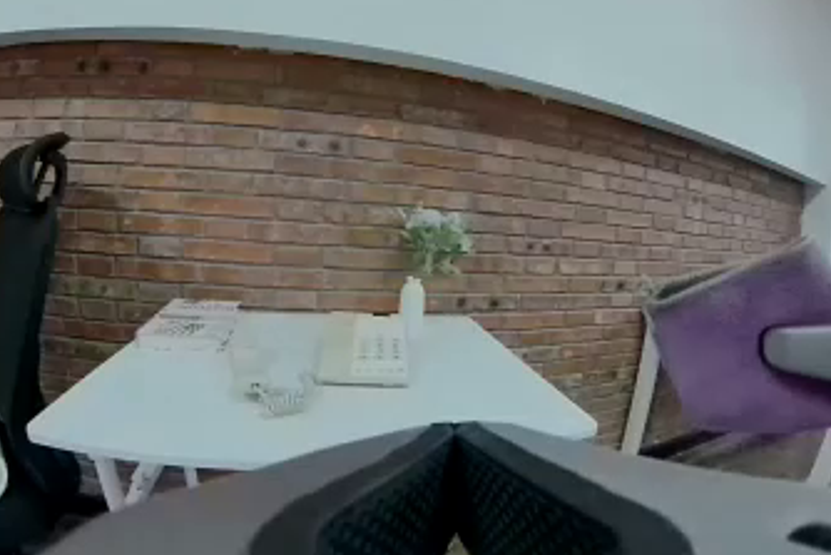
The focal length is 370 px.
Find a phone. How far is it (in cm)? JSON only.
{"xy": [362, 347], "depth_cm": 66.6}
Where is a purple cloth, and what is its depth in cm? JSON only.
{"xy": [710, 322], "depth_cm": 19.9}
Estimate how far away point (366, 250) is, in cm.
100.1
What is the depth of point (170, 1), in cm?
66.1
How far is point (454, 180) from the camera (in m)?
1.061
